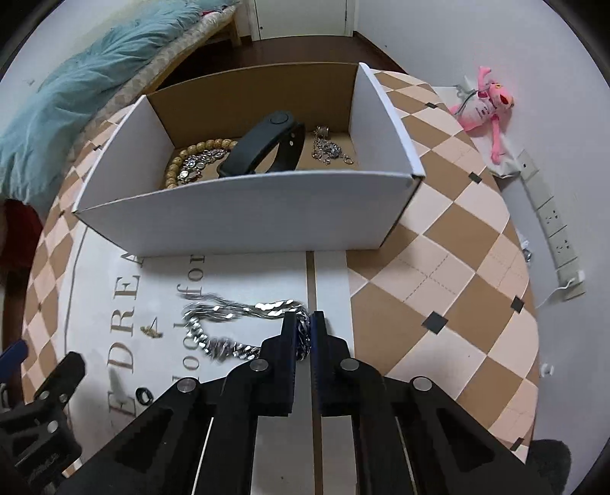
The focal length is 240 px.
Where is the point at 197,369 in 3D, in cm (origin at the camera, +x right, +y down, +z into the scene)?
(-6.3, 6.7, 12.0)

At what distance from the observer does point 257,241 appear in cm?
13.2

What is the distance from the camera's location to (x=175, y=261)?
0.481 ft

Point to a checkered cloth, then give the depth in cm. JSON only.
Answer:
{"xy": [439, 286], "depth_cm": 13.4}

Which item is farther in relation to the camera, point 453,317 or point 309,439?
point 453,317

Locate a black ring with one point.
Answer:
(144, 396)

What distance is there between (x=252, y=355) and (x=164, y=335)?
0.202 feet

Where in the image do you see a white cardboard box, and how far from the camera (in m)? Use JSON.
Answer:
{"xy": [248, 209], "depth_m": 0.100}

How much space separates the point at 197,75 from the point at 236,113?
1666mm

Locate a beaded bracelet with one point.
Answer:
(191, 160)

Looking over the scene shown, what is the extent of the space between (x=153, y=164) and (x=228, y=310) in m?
0.141

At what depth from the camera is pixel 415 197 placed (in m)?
0.160

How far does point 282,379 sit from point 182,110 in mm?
208

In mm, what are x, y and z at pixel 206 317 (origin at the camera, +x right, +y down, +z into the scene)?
(-59, 36, 132)

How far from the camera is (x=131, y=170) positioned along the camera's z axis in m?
0.131

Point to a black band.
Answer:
(263, 149)

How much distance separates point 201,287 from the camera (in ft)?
0.458

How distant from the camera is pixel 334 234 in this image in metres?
0.125

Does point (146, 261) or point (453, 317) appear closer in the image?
point (453, 317)

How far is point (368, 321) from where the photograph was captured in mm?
129

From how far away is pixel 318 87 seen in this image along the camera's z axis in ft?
0.472

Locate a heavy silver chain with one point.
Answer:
(224,312)

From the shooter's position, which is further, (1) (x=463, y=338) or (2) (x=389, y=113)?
(1) (x=463, y=338)
